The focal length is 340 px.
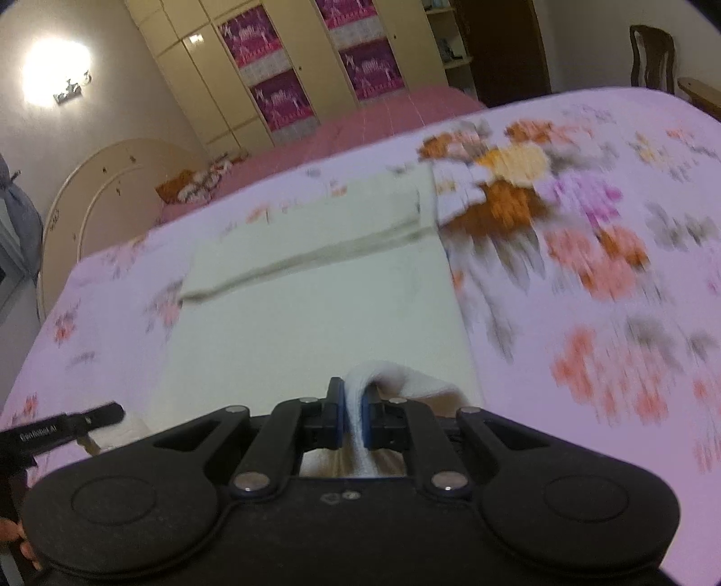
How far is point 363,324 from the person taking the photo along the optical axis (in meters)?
0.309

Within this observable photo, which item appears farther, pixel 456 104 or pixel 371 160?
pixel 456 104

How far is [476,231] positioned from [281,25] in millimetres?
2556

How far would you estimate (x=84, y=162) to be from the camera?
122.6cm

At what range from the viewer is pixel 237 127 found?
238.7cm

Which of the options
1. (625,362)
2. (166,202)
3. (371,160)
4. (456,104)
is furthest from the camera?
(166,202)

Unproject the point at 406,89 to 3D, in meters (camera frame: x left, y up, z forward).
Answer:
(-0.409, 1.706, 2.205)

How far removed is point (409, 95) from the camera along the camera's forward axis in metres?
1.794

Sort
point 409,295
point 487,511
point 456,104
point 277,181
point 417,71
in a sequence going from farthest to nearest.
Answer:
point 417,71, point 456,104, point 277,181, point 409,295, point 487,511

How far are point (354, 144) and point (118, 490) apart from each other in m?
1.564

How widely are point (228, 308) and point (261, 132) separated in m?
2.561

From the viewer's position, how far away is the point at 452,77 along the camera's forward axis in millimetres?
2319

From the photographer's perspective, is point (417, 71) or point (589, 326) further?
point (417, 71)

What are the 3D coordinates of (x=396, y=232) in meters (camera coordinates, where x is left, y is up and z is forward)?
(-0.049, 0.085, 0.378)

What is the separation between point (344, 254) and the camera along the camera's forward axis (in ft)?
1.278

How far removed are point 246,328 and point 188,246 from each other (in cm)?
36.1

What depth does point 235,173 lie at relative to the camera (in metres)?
2.054

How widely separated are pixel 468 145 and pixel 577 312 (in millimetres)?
371

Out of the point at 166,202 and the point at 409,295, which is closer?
the point at 409,295

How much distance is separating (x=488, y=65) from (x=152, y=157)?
287.2cm

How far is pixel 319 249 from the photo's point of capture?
0.413m

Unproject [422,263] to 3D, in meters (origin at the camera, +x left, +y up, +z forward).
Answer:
(-0.068, 0.045, 0.331)

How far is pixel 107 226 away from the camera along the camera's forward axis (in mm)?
1374
